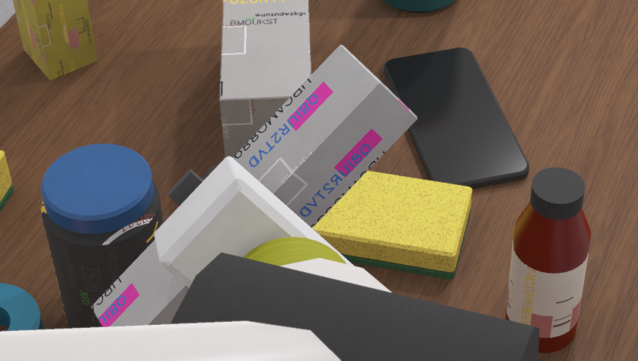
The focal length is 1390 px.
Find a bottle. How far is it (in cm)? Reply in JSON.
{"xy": [550, 259], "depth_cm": 80.3}
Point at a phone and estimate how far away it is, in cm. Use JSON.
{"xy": [456, 119], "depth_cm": 100.8}
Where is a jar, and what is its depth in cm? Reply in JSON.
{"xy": [96, 222], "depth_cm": 79.1}
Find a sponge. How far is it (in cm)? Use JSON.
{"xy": [400, 224], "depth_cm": 91.1}
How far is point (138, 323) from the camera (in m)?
0.716
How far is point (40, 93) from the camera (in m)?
1.055
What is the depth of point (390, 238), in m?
0.902
